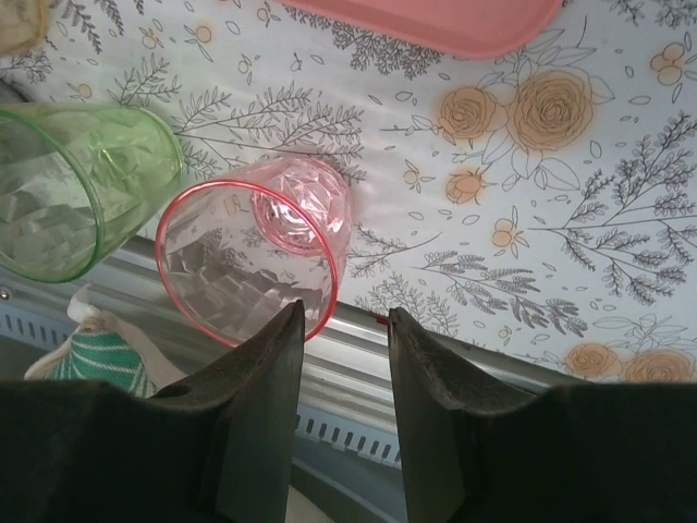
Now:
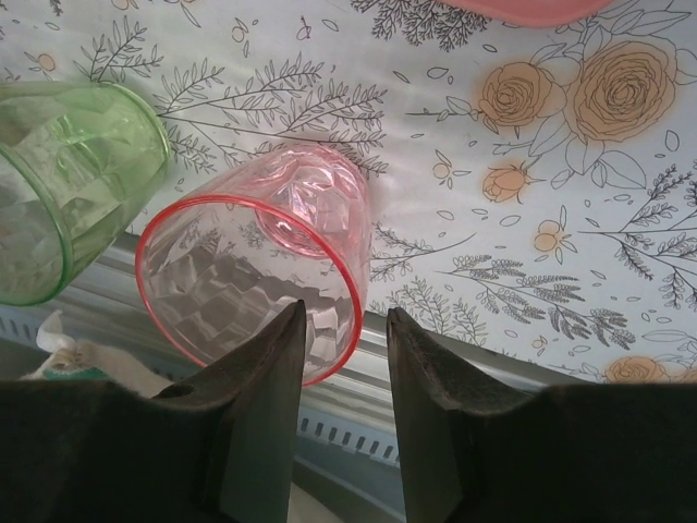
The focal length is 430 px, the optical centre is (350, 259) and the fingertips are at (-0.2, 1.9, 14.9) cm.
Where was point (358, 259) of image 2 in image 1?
[342, 253]
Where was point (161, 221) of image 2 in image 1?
[178, 205]
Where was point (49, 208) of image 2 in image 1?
[89, 194]
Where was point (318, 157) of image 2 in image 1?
[308, 163]
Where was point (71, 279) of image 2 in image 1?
[100, 258]
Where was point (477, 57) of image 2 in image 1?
[435, 83]
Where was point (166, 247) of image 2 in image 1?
[180, 229]
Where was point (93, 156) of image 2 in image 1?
[123, 160]
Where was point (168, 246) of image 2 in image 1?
[182, 228]
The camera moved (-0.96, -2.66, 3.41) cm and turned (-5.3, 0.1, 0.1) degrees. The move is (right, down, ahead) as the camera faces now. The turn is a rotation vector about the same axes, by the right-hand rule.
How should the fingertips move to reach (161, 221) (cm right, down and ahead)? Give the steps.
Same point in image 1: (178, 205)
Lens distortion: small
Corrected for the turn = (178, 205) rotated by (5.3, -0.1, -0.1) degrees = (174, 164)
Disparity in y = 164 - 221 = -57 px
Pixels from centre = 164 - 259 = -95 px
Depth = (focal length * move down - pixels from centre * move ahead) / disparity = (430 * (-2.66) - (-95) * 3.41) / (-57) = (-1143.8 - (-323.95)) / (-57) = -819.85 / (-57) = 14.4 cm
Right of the camera = (x - centre x) * depth / focal length = (161 - 350) * 14.4 / 430 = -6.3 cm
Down from the camera = (y - centre y) * depth / focal length = (221 - 259) * 14.4 / 430 = -1.3 cm
Offset = (right, down, depth) - fingertips = (-6.3, -1.3, 14.4) - (-0.2, 1.9, 14.9) = (-6.1, -3.2, -0.5) cm
Between the fingers? no
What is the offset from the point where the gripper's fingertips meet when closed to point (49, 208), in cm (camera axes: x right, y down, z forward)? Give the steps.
Same point in image 1: (89, 194)
Lens distortion: small
Corrected for the turn = (89, 194) rotated by (5.3, -0.1, -0.1) degrees = (83, 153)
Disparity in y = 153 - 208 = -55 px
Pixels from centre = 153 - 259 = -106 px
Depth = (focal length * move down - pixels from centre * move ahead) / disparity = (430 * (-2.66) - (-106) * 3.41) / (-55) = (-1143.8 - (-361.46)) / (-55) = -782.34 / (-55) = 14.2 cm
Right of the camera ~ -10.1 cm
Down from the camera ~ -1.7 cm
Offset = (right, down, depth) - fingertips = (-10.1, -1.7, 14.2) - (-0.2, 1.9, 14.9) = (-9.9, -3.6, -0.7) cm
Between the fingers? no
